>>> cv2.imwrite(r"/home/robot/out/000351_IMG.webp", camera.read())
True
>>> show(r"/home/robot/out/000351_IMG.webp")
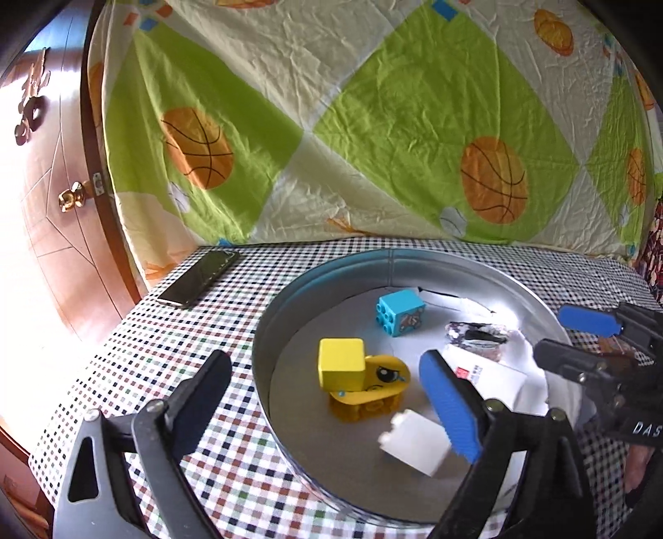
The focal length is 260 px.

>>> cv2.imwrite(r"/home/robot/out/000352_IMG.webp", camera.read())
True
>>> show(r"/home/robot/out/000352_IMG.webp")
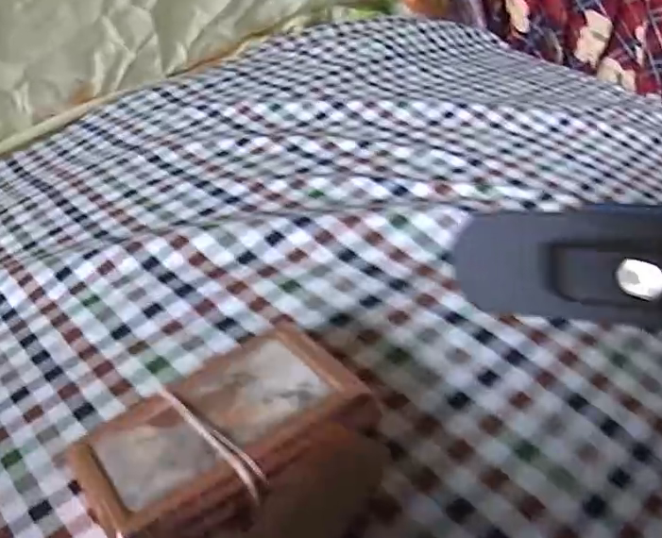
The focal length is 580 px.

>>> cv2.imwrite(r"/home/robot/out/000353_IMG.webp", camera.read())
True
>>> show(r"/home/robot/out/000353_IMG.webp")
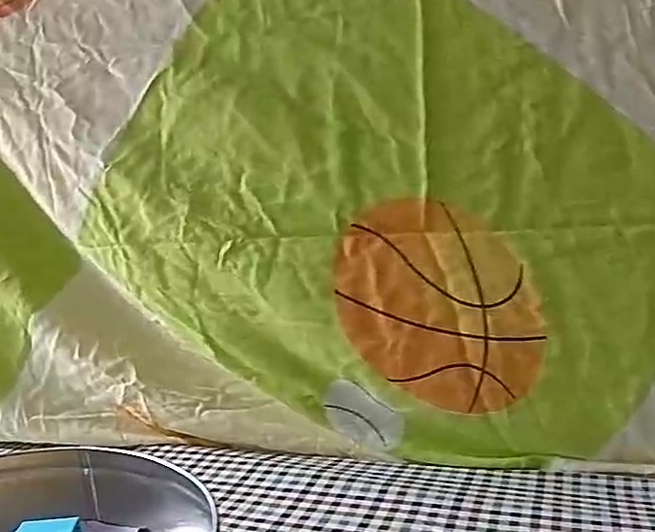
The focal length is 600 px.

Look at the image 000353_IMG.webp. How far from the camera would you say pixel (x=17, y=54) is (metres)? 0.497m
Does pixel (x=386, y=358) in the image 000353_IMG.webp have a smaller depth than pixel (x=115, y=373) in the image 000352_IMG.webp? no
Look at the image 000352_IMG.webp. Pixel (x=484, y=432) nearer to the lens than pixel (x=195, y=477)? no
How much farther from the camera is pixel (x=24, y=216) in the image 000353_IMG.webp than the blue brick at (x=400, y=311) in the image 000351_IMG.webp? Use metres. 0.292m
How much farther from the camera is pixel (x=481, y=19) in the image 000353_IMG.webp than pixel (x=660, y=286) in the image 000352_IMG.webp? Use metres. 0.324m
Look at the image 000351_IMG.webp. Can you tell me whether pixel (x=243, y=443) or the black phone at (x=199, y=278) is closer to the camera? pixel (x=243, y=443)
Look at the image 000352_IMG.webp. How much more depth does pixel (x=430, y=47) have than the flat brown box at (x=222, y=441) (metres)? 0.318m
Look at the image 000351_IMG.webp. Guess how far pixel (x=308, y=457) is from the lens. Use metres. 0.149m
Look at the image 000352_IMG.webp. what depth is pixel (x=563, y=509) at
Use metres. 0.130m
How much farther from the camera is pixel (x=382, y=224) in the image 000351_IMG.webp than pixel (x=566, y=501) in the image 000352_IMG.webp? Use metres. 0.303m
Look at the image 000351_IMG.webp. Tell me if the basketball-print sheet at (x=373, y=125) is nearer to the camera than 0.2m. no
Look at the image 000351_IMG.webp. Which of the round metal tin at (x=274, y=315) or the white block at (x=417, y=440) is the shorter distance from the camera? the white block
